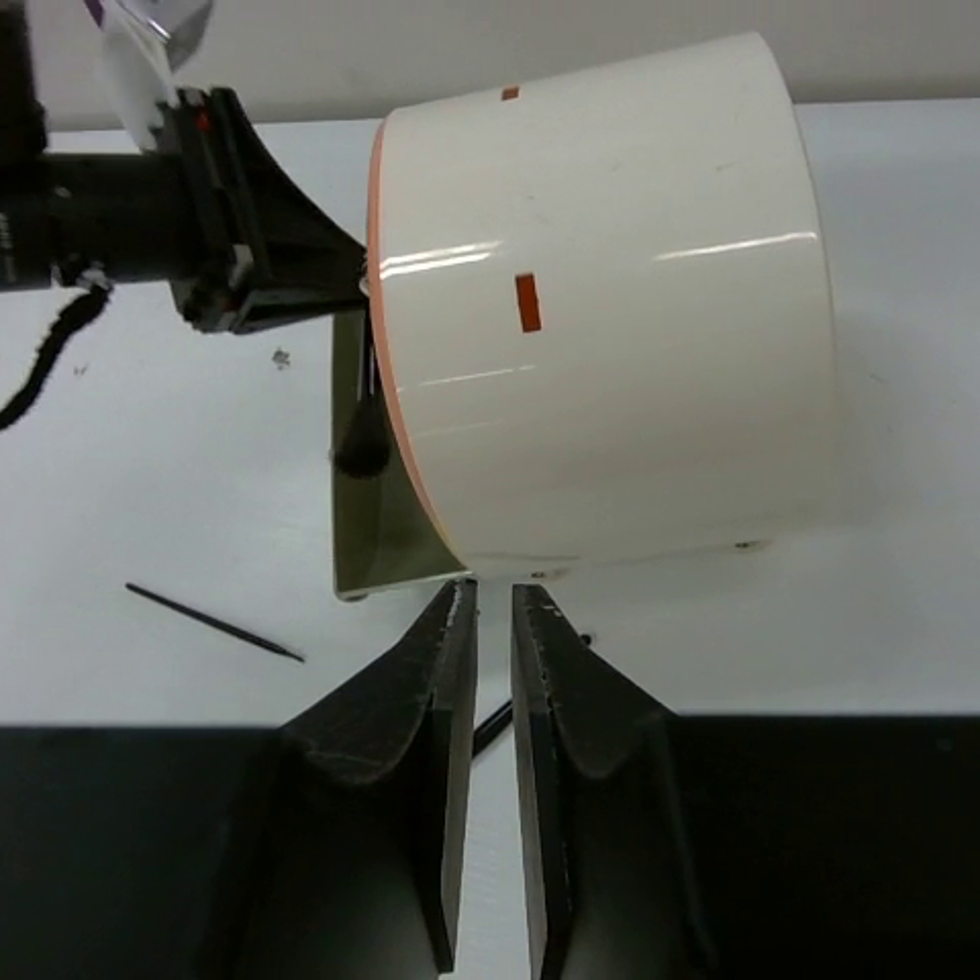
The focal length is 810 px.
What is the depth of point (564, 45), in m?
0.63
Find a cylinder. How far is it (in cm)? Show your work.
Location: (601, 276)
Endpoints: (380, 359), (825, 273)
Apparent size = sqrt((825 - 380)^2 + (359 - 273)^2) = 453 px
True size ≈ 16.6 cm
Depth = focal length * true size / apparent size = 810 * 16.6 / 453 = 29.7 cm
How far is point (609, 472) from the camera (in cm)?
33.1
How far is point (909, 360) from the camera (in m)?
0.51
